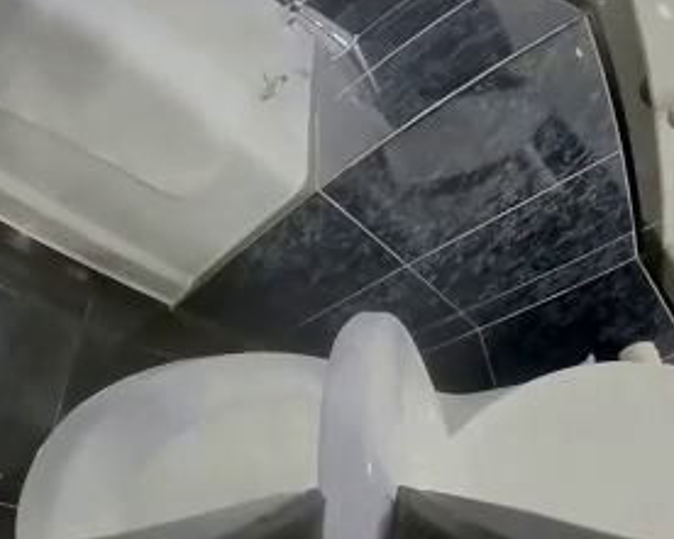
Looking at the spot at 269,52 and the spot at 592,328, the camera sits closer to the spot at 592,328.
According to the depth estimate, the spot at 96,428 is 8.6 in from the camera.
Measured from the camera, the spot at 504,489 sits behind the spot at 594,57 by 3.0 in.
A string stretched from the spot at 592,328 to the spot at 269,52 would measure 38.4 in.
